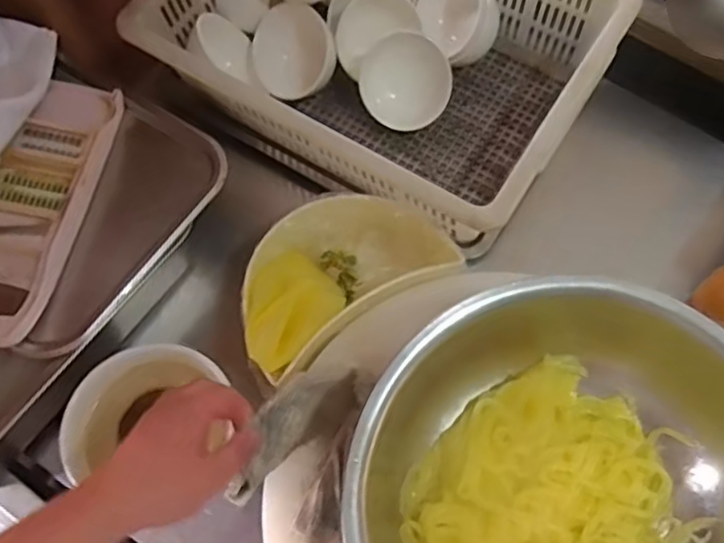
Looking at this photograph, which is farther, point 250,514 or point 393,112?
point 393,112

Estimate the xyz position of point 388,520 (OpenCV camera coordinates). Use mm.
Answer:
(24, 224, 556)

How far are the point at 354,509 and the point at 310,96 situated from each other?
0.548m

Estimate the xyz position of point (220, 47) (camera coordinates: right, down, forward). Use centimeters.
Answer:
(-17.6, -28.3, 86.0)

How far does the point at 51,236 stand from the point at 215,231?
0.212m

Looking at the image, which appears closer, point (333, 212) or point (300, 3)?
point (333, 212)

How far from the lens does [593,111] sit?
2.812ft

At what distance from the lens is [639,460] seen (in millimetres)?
584

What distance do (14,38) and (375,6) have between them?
1.408 ft

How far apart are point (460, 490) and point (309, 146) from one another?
0.445 m

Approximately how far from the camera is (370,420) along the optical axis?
52.5cm

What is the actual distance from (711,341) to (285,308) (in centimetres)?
41.6

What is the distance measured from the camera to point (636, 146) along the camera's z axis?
0.863 metres

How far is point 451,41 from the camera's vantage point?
0.890 m

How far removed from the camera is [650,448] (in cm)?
59.4

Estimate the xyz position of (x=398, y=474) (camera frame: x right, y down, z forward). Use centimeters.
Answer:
(3.5, 19.2, 58.7)

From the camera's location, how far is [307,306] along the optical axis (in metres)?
0.689

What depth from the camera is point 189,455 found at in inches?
18.86

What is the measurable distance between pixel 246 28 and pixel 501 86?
343 mm

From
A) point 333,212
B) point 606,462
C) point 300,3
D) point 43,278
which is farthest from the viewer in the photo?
point 300,3

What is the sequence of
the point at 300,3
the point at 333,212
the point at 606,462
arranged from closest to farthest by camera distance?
the point at 606,462 < the point at 333,212 < the point at 300,3

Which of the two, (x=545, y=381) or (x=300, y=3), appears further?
(x=300, y=3)

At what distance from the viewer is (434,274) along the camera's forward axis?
690 millimetres
